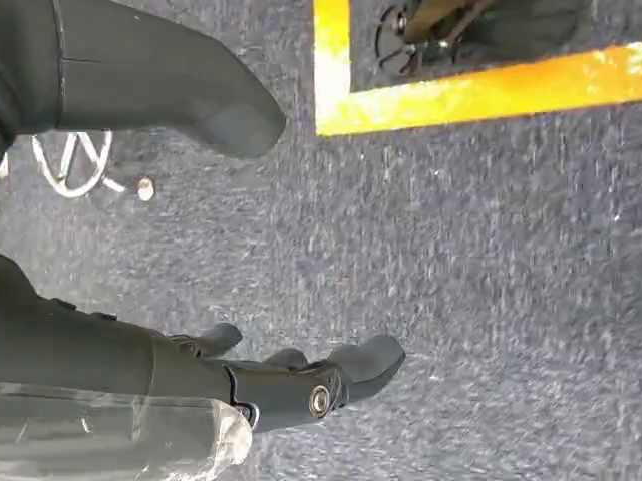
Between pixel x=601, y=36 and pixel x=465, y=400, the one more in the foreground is pixel x=601, y=36.
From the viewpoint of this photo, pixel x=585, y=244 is 514 mm away.
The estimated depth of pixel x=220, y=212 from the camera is 754 mm.
